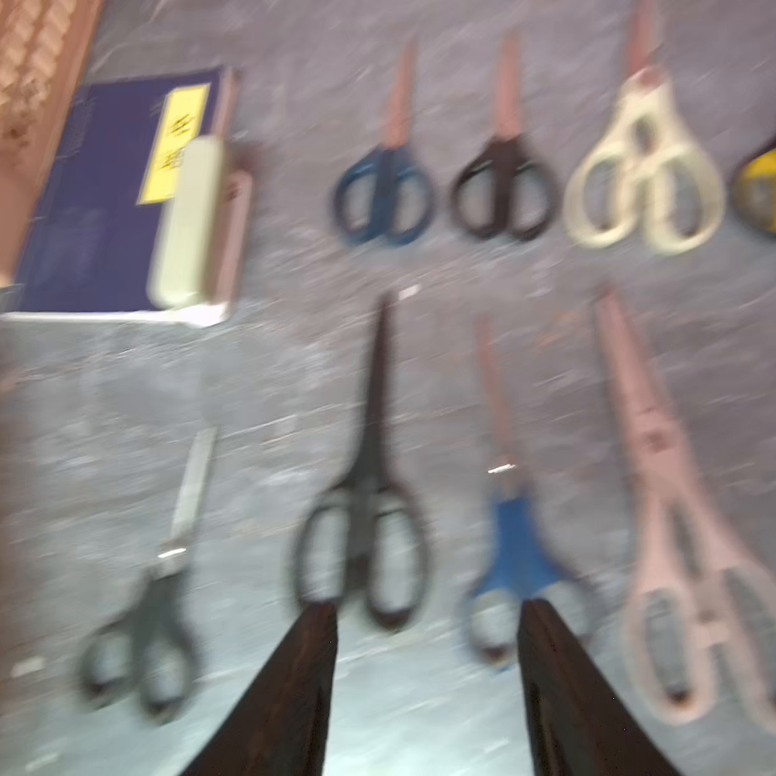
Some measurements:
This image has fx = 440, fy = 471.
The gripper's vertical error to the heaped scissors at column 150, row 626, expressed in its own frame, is 12.7 cm down.
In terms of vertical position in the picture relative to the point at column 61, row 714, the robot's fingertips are further up.
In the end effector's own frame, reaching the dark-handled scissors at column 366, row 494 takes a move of 3.2 cm left, 6.9 cm down and 12.5 cm forward.
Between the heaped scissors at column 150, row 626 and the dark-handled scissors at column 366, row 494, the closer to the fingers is the dark-handled scissors.
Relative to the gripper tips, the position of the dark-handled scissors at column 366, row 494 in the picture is higher.
